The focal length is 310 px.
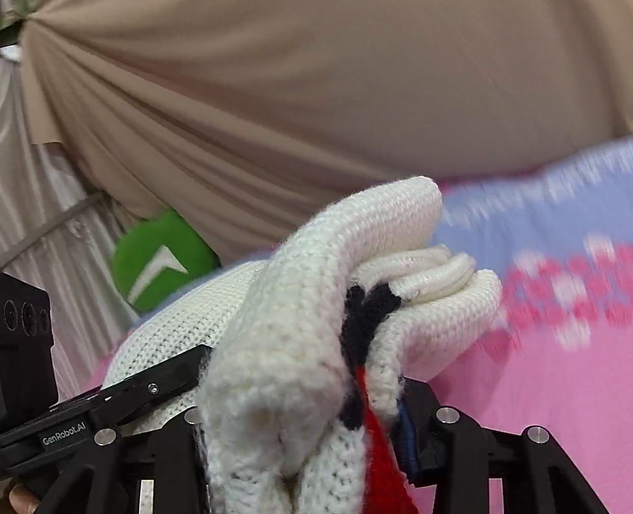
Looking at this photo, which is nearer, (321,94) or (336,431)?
(336,431)

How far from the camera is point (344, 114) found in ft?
1.595

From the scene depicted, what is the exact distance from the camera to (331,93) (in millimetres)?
463

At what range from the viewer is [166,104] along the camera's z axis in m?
0.552

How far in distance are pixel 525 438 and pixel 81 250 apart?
103.7cm

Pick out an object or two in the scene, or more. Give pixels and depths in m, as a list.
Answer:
- green cushion (161, 262): 0.824 m

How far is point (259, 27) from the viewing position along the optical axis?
40.3 centimetres

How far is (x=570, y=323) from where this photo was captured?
0.209 meters

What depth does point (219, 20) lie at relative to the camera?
15.75 inches

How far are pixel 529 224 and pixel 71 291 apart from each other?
1059 millimetres

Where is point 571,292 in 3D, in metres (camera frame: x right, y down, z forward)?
(0.250, 0.030, 0.231)

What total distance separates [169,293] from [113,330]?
0.221m

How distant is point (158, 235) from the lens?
0.812 meters

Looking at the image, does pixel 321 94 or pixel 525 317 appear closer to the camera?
pixel 525 317

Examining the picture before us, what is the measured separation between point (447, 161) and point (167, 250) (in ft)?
2.436

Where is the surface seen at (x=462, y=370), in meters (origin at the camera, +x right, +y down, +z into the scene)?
(0.130, 0.099, 0.244)

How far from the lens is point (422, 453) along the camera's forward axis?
0.207 ft

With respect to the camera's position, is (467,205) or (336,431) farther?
(467,205)
